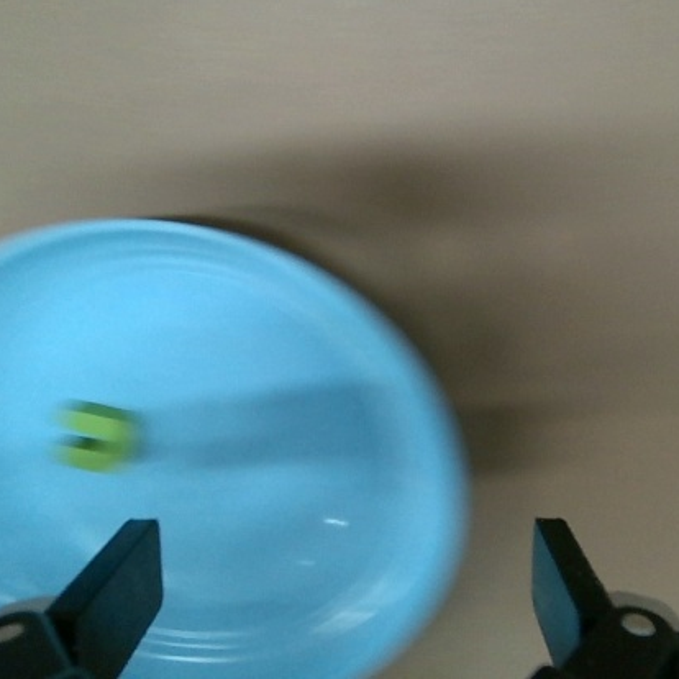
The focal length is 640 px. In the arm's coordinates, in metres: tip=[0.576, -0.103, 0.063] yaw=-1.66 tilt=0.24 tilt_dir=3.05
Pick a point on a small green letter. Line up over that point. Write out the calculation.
Small green letter: pixel (99, 437)
Going straight down, the gripper lands at: (358, 416)
Error right in the image: about -0.094 m
Error up in the image: about -0.009 m
Image right, in the arm's axes = (cos(yaw), sin(yaw)) = (cos(-1.66), sin(-1.66)) = (-0.089, -0.996)
Image up, in the arm's axes = (-sin(yaw), cos(yaw)) = (0.996, -0.089)
Move = error right * image right + error up * image up = -0.094 * (-0.089, -0.996) + (-0.009) * (0.996, -0.089) = (-0.001, 0.094) m
Goal = tip + move = (0.576, -0.103) + (-0.001, 0.094) = (0.575, -0.009) m
Distance to move = sqrt((-0.001)^2 + 0.094^2) = 0.094 m
Lined up before the move (within 0.02 m)? 0.094 >= 0.02, so no
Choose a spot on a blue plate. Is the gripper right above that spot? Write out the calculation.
Blue plate: pixel (286, 368)
Going straight down, the gripper lands at: (358, 416)
Error right in the image: about -0.025 m
Error up in the image: about 0.016 m
Image right, in the arm's axes = (cos(yaw), sin(yaw)) = (cos(-1.66), sin(-1.66)) = (-0.089, -0.996)
Image up, in the arm's axes = (-sin(yaw), cos(yaw)) = (0.996, -0.089)
Move = error right * image right + error up * image up = -0.025 * (-0.089, -0.996) + 0.016 * (0.996, -0.089) = (0.018, 0.023) m
Goal = tip + move = (0.576, -0.103) + (0.018, 0.023) = (0.594, -0.080) m
Distance to move = sqrt(0.018^2 + 0.023^2) = 0.029 m
Lined up (within 0.02 m)? 0.029 >= 0.02, so no
